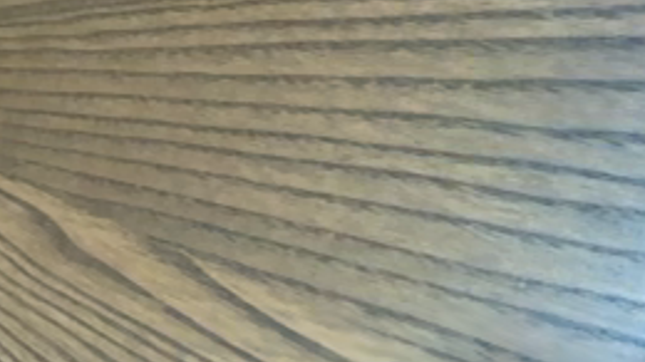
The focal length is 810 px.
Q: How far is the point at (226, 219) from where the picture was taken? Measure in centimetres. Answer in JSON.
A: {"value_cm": 22.0}
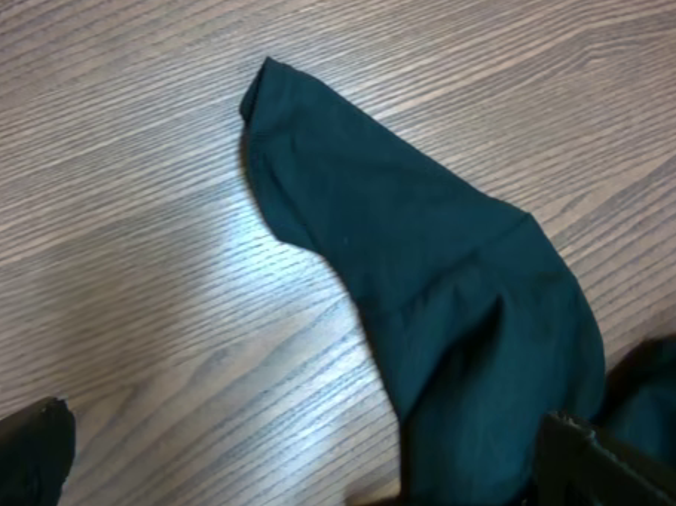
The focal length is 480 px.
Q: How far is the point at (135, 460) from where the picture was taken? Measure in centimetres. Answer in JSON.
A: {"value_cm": 27.0}
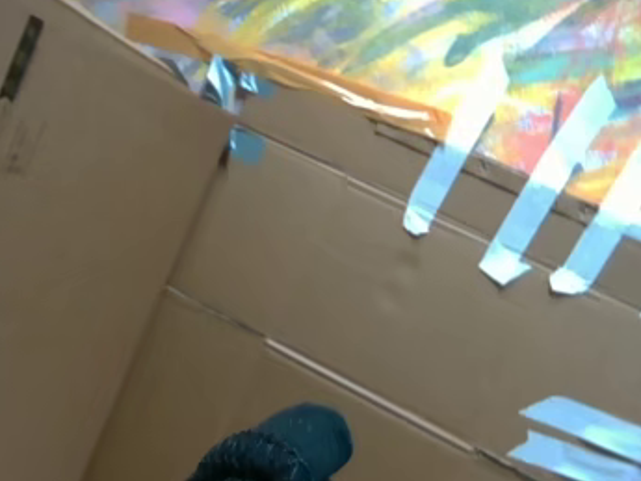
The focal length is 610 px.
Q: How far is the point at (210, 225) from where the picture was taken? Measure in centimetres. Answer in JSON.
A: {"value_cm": 102.8}
